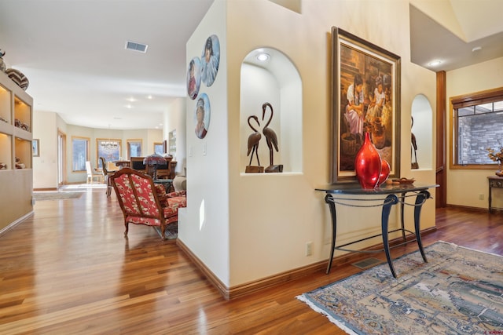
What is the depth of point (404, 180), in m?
2.58
